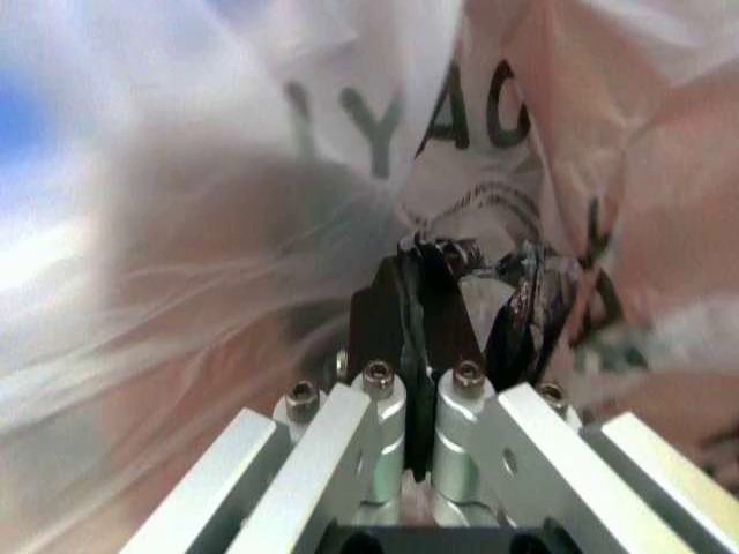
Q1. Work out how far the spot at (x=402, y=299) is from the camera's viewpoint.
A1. Approx. 11.6 cm

